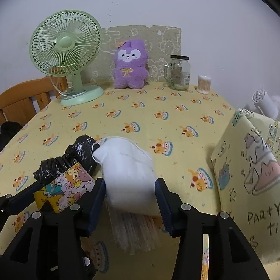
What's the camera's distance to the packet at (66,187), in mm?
approx. 115 mm

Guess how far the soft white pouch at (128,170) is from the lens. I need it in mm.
approx. 116 mm

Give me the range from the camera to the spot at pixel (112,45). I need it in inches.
approx. 18.4 in

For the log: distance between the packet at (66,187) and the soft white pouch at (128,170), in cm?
approx. 6.9 cm

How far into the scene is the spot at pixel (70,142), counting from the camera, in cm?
approx. 23.4 cm

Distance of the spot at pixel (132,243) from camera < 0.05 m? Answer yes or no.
no

